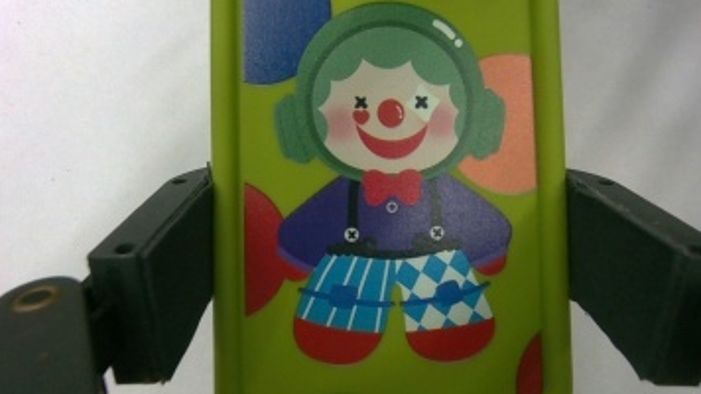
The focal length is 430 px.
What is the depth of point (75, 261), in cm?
15.1
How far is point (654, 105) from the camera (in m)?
0.176
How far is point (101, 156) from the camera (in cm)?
17.1
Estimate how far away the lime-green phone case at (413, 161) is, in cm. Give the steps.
Physical span ≈ 6.7 cm
Edge pixels: (213, 161), (562, 161)
Span in the image = 562 - 213 = 349 px
Depth = focal length × physical span / span in the image = 430 × 6.7 / 349 = 8.3 cm
